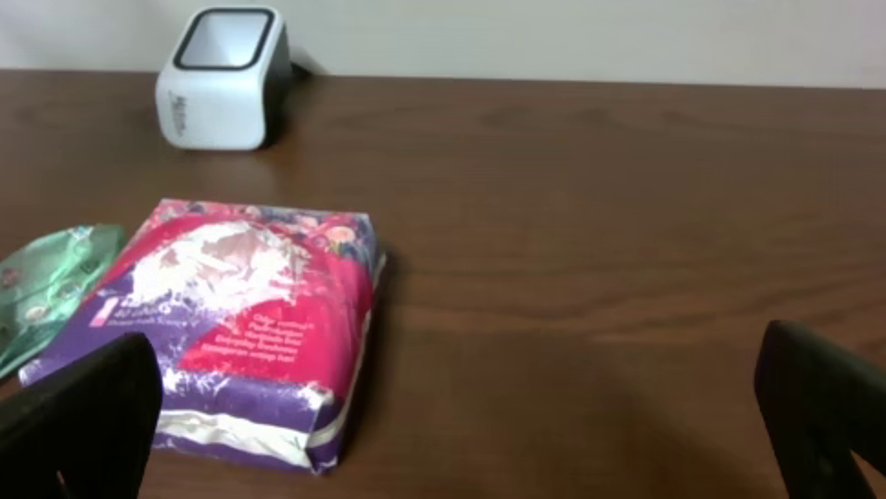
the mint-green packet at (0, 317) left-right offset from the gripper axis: 22.2 cm left
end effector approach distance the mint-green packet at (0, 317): 16.0 cm
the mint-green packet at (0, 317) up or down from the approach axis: down
